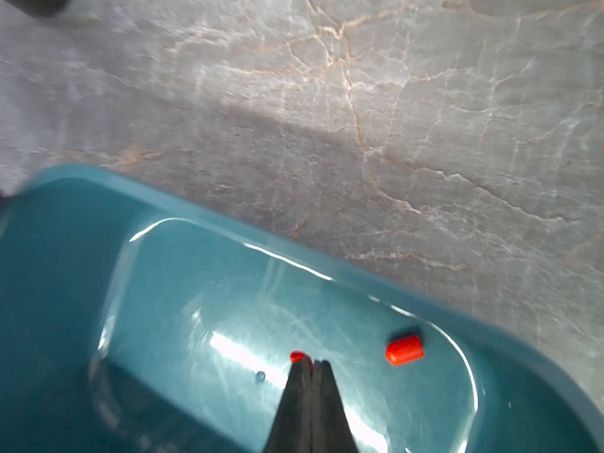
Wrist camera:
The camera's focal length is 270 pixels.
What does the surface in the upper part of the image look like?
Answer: Grey, veined, marble-like surface
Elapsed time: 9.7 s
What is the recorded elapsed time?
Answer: 9.7 seconds
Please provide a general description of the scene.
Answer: A teal, glossy bin stands on a grey surface marked with white and brownish veins. Inside the bin are small red items, and the dark tips of a gripper extend over it from the bottom edge of the image. Bright reflections of light are visible on the interior of the bin.
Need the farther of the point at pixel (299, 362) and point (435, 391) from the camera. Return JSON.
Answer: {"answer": "point (435, 391)"}
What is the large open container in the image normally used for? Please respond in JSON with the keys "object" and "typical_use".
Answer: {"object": "open container", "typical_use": "holding, storing or carrying items"}
